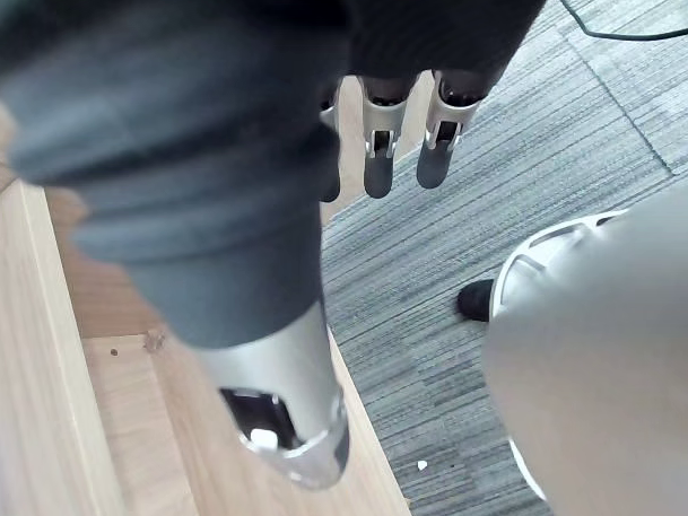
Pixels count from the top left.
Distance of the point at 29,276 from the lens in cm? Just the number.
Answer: 23.6
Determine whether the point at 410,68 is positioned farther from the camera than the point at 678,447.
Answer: nope
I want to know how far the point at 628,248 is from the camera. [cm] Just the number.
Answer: 15.1
